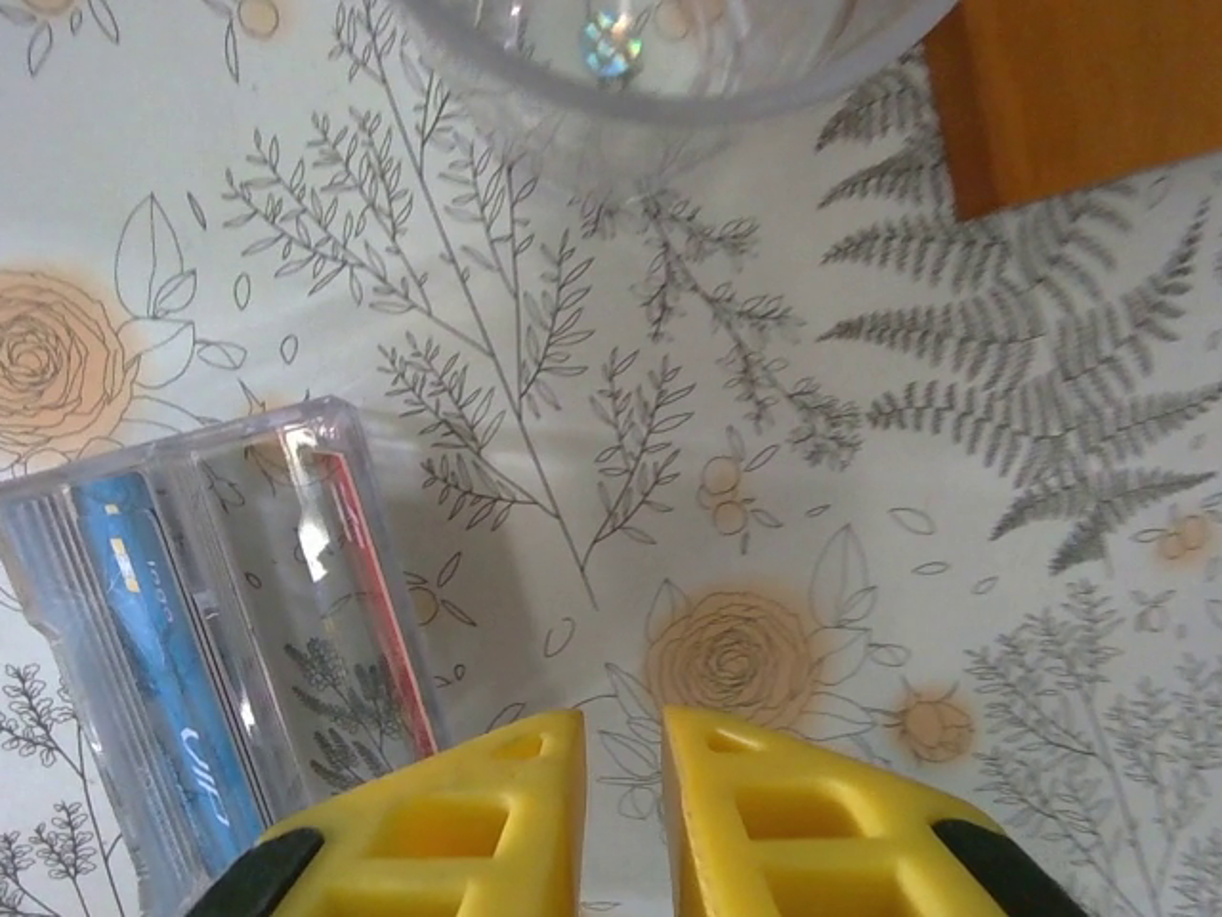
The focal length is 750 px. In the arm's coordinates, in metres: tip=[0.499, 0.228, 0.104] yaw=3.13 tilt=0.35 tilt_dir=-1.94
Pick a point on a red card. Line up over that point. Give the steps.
Red card: at (388, 621)
Spot straight below the gripper: (574, 569)
Offset right in the image ≈ -0.044 m
Offset up in the image ≈ -0.012 m
Image right, in the arm's axes = (cos(yaw), sin(yaw)) = (cos(3.13), sin(3.13)) = (-1.000, 0.012)
Image up, in the arm's axes = (-sin(yaw), cos(yaw)) = (-0.012, -1.000)
Move = offset right · image right + offset up · image up = -0.044 · (-1.000, 0.012) + (-0.012) · (-0.012, -1.000) = (0.044, 0.011) m
Target = tip + move = (0.499, 0.228) + (0.044, 0.011) = (0.543, 0.239) m
Length of the move = √(0.044² + 0.011²) = 0.045 m
Lined up before moving (within 0.02 m)? 0.045 ≥ 0.02, so no
